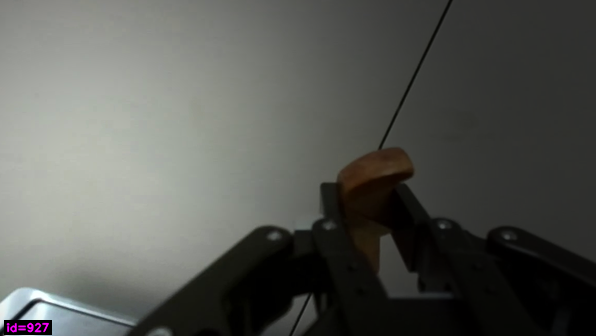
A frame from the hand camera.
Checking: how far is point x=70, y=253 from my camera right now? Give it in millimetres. 232
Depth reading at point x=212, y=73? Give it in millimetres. 192
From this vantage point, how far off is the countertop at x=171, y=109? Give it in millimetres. 200
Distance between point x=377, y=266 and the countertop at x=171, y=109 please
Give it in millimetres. 130
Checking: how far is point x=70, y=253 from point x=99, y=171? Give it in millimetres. 60
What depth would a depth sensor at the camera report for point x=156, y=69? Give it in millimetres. 193
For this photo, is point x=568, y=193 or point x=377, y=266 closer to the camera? point x=377, y=266
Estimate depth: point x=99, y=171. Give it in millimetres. 214
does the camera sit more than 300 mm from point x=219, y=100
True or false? False
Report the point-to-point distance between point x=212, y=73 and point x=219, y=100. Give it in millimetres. 14
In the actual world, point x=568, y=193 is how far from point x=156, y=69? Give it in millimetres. 225
